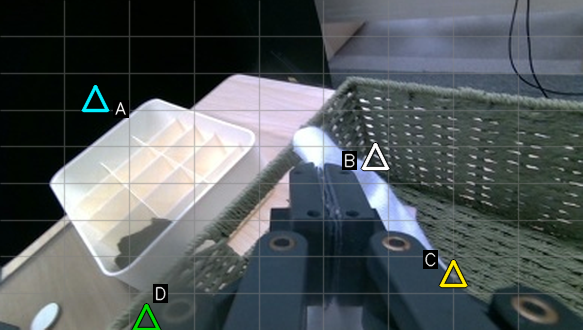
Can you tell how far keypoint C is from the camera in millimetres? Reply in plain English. From the look of it, keypoint C is 252 millimeters from the camera.
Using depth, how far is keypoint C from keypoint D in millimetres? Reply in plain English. The distance from keypoint C to keypoint D is 258 millimeters.
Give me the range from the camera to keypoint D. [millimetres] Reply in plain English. The range from the camera to keypoint D is 51 millimeters.
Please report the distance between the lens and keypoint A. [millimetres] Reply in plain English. Keypoint A lies at roughly 1216 millimeters from the camera.
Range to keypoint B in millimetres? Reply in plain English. The scene depth at keypoint B is 334 millimeters.
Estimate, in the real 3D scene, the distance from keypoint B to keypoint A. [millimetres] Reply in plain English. Going straight from keypoint B to keypoint A covers 1230 millimeters.
